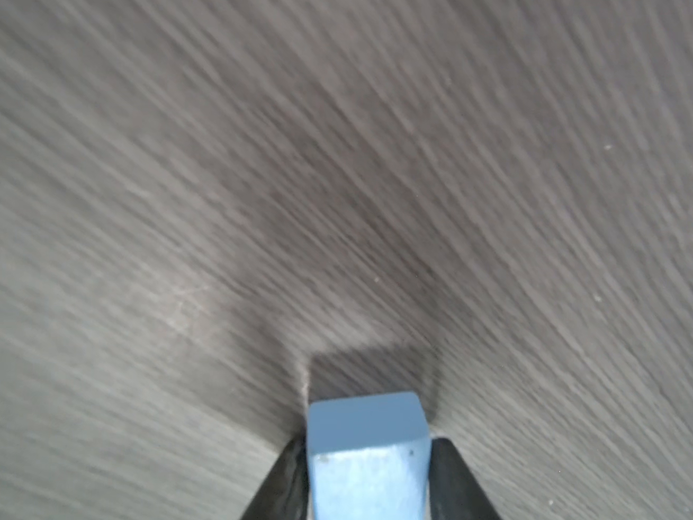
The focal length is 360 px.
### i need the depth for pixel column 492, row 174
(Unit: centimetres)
7 cm

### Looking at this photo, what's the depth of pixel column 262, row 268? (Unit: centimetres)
8 cm

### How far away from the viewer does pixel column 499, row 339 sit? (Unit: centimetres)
9 cm

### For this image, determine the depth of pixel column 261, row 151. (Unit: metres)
0.07 m

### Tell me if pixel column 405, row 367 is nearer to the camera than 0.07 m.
no

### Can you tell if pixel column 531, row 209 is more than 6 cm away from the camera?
yes

